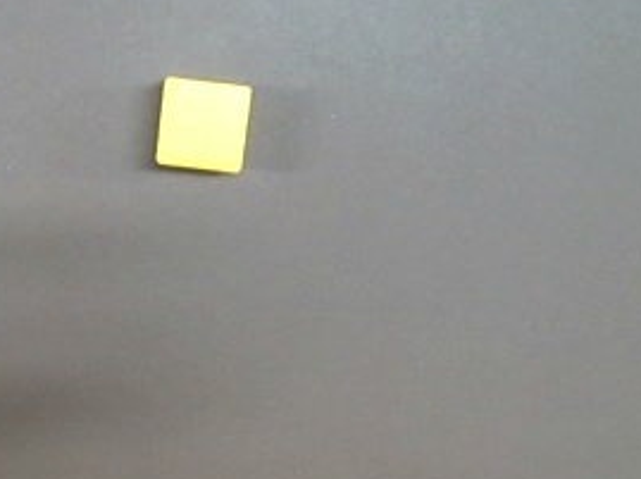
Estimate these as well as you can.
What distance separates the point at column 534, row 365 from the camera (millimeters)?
Approximately 637 mm
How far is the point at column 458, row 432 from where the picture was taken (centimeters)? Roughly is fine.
Approximately 64 cm
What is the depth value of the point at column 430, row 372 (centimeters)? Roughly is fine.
Approximately 63 cm
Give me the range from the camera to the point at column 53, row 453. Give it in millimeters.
Approximately 596 mm
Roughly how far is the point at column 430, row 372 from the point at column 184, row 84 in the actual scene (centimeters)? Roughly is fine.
Approximately 25 cm
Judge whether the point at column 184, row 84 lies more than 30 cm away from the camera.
Yes
